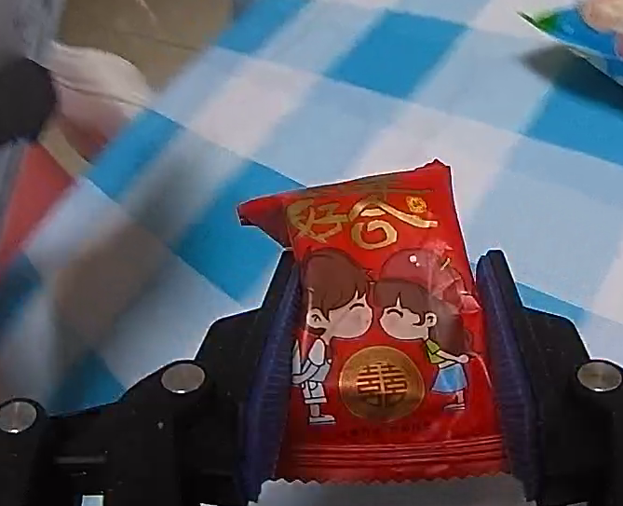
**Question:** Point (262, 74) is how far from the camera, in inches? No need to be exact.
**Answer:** About 12 inches.

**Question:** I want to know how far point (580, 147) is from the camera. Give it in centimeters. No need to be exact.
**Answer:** About 20 centimeters.

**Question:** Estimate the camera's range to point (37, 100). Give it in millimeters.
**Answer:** About 126 millimeters.

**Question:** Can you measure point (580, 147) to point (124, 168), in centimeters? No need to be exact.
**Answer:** About 23 centimeters.

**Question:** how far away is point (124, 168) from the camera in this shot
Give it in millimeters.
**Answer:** About 307 millimeters.

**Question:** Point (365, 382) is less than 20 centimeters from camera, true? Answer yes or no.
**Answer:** Yes.

